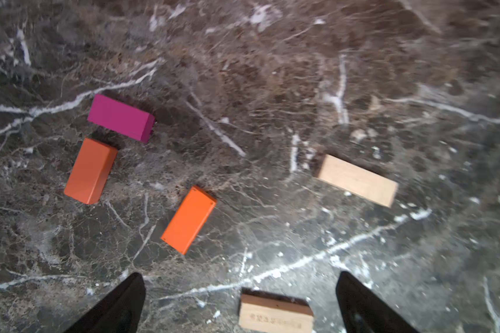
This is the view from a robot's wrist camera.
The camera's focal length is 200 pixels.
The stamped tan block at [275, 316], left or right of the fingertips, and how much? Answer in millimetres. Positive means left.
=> -38
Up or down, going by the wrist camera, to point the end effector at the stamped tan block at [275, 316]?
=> down
